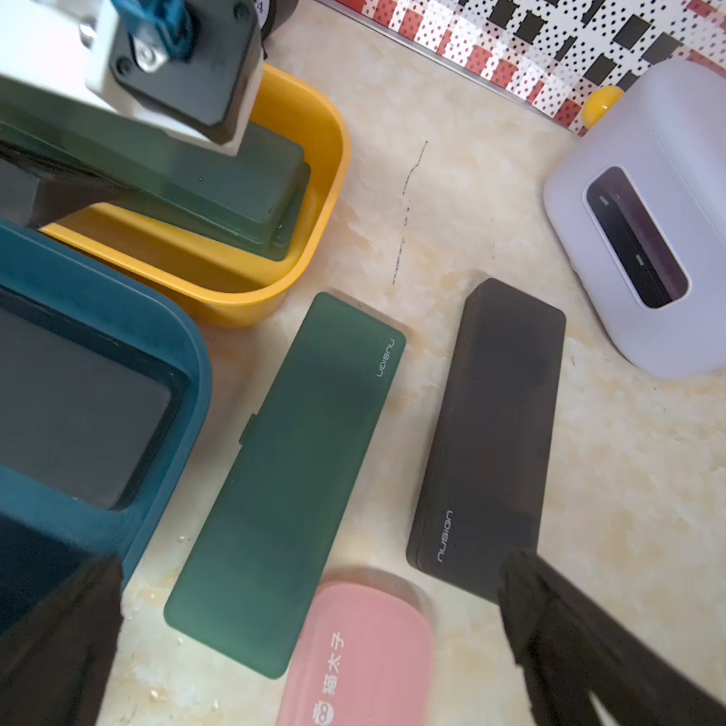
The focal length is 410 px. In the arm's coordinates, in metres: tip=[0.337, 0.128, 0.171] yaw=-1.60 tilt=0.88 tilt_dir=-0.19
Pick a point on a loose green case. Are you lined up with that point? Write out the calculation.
Loose green case: pixel (288, 478)
Going straight down, the gripper lands at: (261, 564)
Error right in the picture ≈ 0.014 m
Error up in the picture ≈ 0.042 m
Picture right, in the arm's axes = (cos(yaw), sin(yaw)) = (cos(-1.60), sin(-1.60)) = (-0.029, -1.000)
Picture up, in the arm's axes = (-sin(yaw), cos(yaw)) = (1.000, -0.029)
Move = error right × picture right + error up × picture up = 0.014 × (-0.029, -1.000) + 0.042 × (1.000, -0.029) = (0.042, -0.015) m
New position = tip + move = (0.337, 0.128) + (0.042, -0.015) = (0.379, 0.113) m
Distance to move = √(0.042² + (-0.015)²) = 0.045 m
Lined up (within 0.02 m)? 0.045 ≥ 0.02, so no
